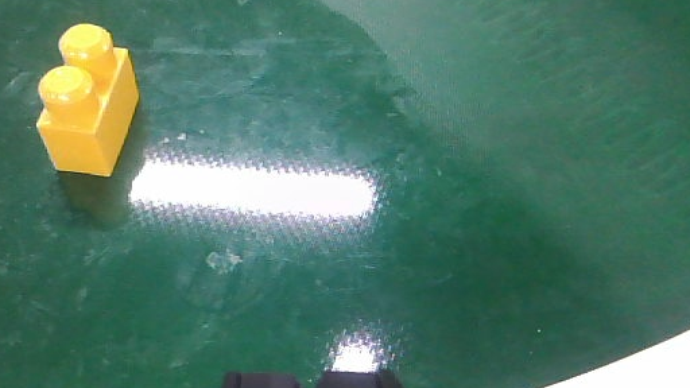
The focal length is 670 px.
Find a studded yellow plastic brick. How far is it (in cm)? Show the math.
Pixel: (89, 96)
Opposite edges: (61, 170), (109, 34)
Size in pixels = √((109 − 61)² + (170 − 34)²) = 144 px
Real size ≈ 7.5 cm
Distance from the camera = focal length × real size / size in pixels = 670 × 7.5 / 144 = 34.9 cm
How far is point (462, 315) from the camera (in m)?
0.330
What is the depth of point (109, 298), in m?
0.325
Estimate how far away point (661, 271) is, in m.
0.352
